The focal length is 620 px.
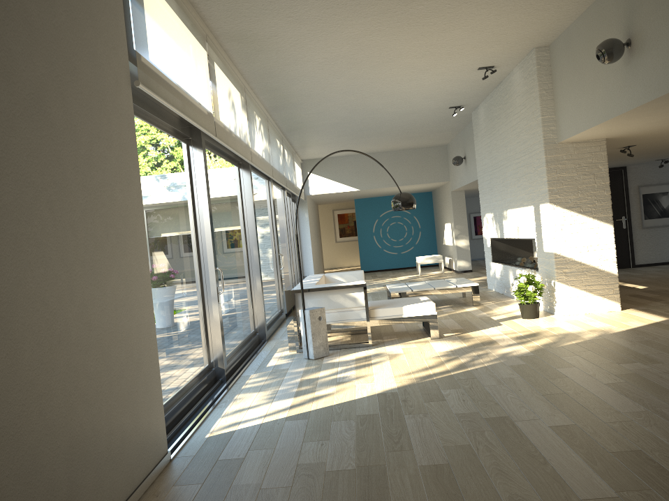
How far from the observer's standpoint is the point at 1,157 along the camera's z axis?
203 centimetres

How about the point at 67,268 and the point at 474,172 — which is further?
the point at 474,172

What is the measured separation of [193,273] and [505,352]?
276 centimetres

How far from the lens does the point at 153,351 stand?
10.9 feet

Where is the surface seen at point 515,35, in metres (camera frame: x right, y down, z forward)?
(1.89, -2.24, 6.48)

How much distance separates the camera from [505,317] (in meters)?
7.37

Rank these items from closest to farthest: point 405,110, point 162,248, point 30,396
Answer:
point 30,396
point 162,248
point 405,110

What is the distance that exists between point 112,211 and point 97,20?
0.93 metres

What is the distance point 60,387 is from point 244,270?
4.65 m

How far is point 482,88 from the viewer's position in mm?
8877

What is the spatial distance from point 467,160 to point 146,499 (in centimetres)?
1050

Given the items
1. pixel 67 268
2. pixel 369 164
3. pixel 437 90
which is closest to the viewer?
pixel 67 268

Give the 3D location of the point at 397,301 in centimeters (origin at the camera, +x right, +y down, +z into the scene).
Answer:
(69, 56, 685)

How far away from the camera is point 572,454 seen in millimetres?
2965

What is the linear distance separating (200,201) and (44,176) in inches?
119

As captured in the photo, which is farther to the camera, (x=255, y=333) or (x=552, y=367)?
(x=255, y=333)

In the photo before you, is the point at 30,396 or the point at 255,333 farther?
the point at 255,333

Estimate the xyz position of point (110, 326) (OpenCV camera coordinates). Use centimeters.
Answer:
(-101, 34, 278)

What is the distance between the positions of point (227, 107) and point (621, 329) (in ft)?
14.2

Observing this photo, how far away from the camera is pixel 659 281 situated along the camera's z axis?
9.41 m

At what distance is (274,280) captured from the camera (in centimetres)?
872

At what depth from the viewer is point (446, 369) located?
16.3 feet

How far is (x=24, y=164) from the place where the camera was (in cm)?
216
